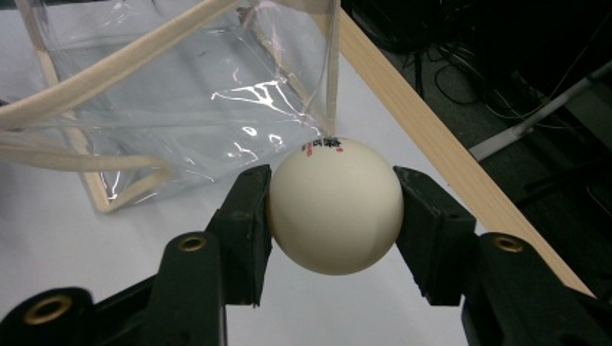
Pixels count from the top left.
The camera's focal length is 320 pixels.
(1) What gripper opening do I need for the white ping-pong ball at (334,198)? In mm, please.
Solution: 37
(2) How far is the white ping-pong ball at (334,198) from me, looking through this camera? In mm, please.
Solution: 79
